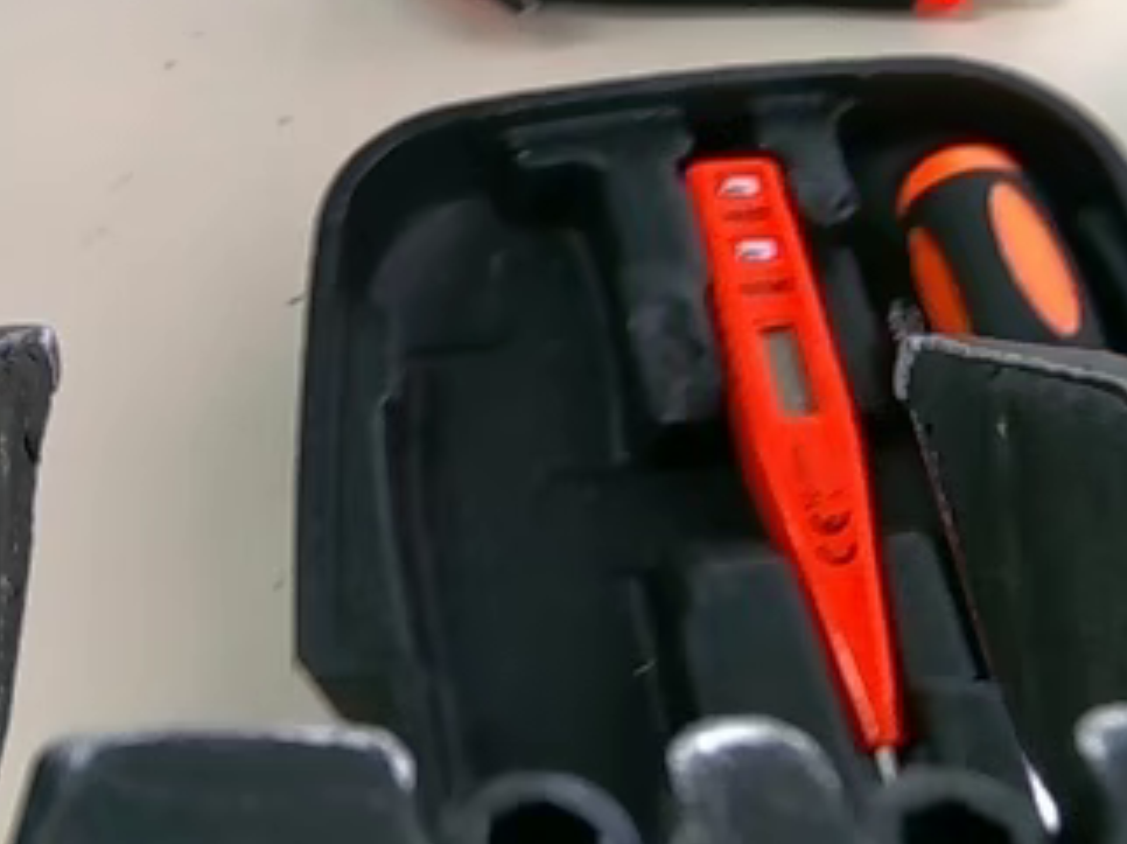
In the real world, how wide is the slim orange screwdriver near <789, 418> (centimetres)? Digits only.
1.9
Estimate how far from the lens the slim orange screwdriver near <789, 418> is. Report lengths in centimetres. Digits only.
21.8
